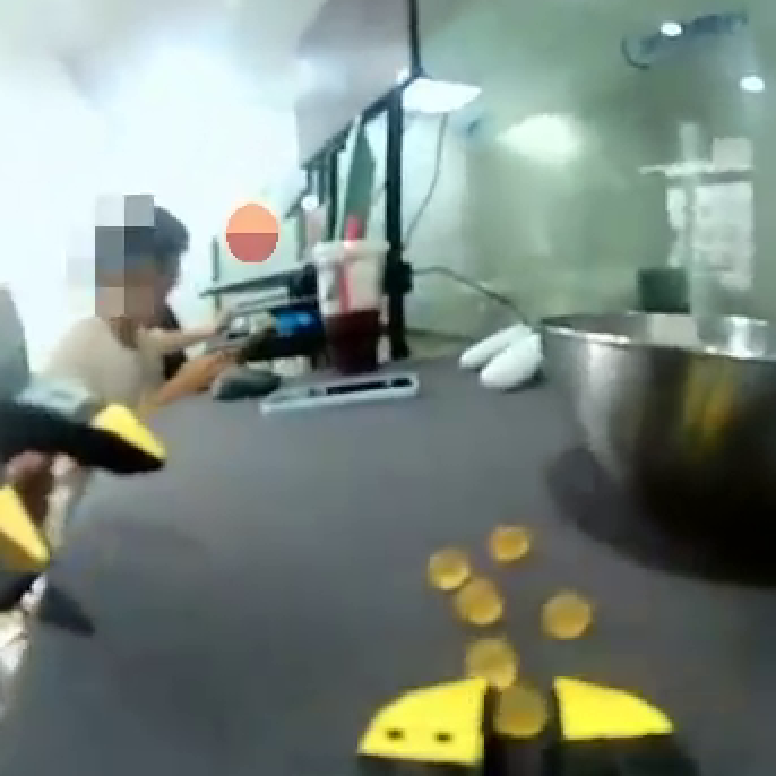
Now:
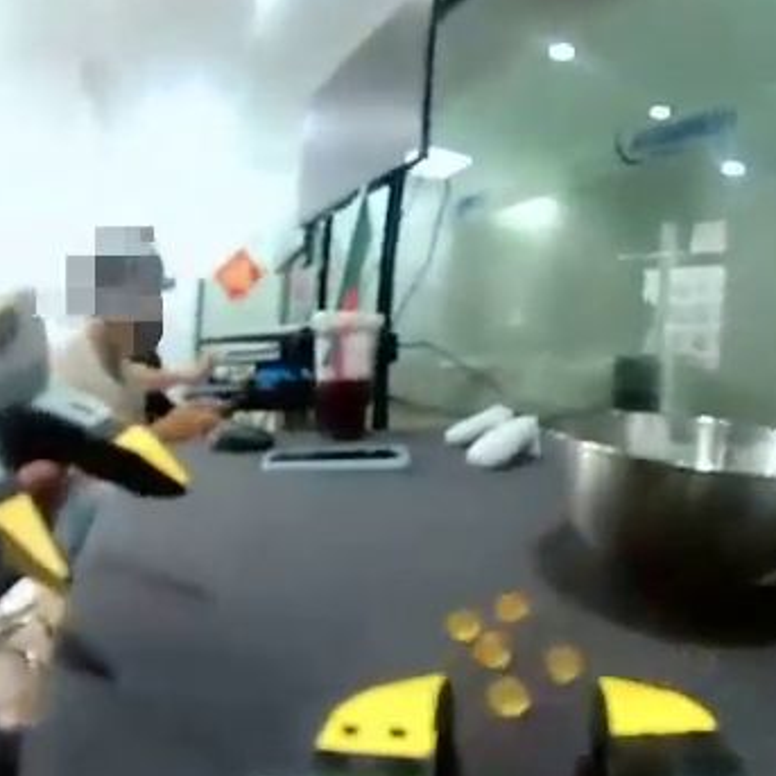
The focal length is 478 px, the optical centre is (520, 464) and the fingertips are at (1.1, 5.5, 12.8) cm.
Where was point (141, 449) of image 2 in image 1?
[118, 427]
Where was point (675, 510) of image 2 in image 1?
[703, 415]
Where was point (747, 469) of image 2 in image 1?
out of view
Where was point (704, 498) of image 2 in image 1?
[738, 397]
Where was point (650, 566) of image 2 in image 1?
[675, 494]
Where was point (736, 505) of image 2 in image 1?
out of view
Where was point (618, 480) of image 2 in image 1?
[635, 378]
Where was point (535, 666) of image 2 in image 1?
[532, 621]
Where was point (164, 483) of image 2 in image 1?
[143, 459]
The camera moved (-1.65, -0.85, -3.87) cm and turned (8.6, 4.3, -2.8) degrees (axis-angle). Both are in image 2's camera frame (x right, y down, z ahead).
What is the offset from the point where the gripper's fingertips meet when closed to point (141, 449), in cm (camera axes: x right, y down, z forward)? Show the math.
In image 1: (118, 427)
Lens distortion: too large to triangulate
Estimated depth ~ 18.6 cm
Right of the camera ~ -19.2 cm
Down from the camera ~ -0.8 cm
From the fingertips = (right, down, depth) - fingertips = (-19.2, -0.8, 18.6) - (1.1, 5.5, 12.8) = (-20.3, -6.3, 5.8) cm
Between the fingers? no
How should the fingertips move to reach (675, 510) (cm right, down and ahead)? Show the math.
In image 1: (703, 415)
Lens distortion: too large to triangulate
Estimated depth ~ 19.0 cm
Right of the camera ~ 6.4 cm
Down from the camera ~ 1.9 cm
From the fingertips = (right, down, depth) - fingertips = (6.4, 1.9, 19.0) - (1.1, 5.5, 12.8) = (5.3, -3.6, 6.2) cm
Between the fingers? no
